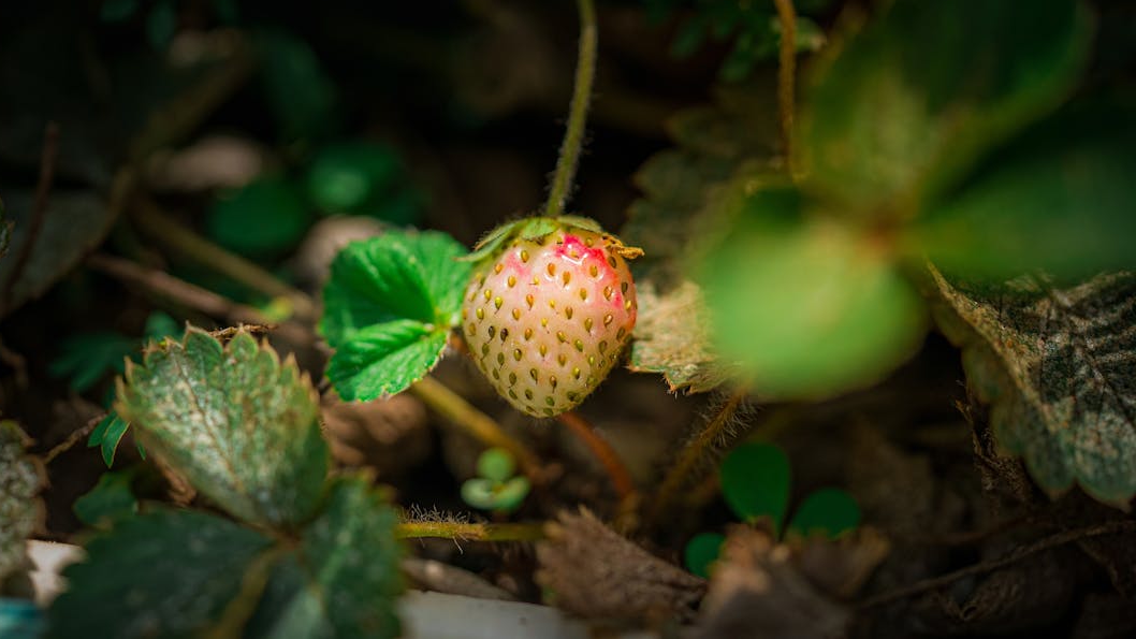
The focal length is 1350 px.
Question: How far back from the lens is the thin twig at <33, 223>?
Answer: about 8.3 inches

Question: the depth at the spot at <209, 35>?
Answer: about 11.1 inches

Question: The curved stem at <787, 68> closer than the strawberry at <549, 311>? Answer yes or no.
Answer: no

